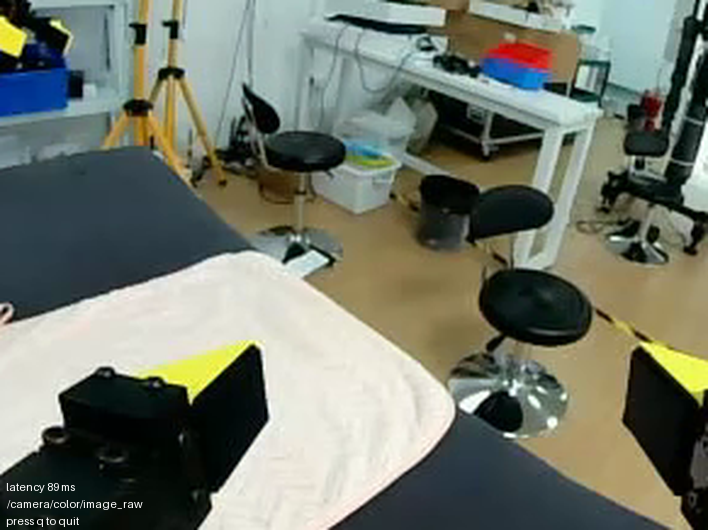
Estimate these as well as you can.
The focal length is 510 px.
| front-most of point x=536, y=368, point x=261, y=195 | point x=536, y=368 |
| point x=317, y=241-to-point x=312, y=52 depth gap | 1.9 ft |
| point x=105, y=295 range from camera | 1.8 ft |
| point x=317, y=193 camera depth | 8.0 ft |
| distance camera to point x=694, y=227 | 7.1 ft |
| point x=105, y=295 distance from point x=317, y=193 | 6.4 ft |
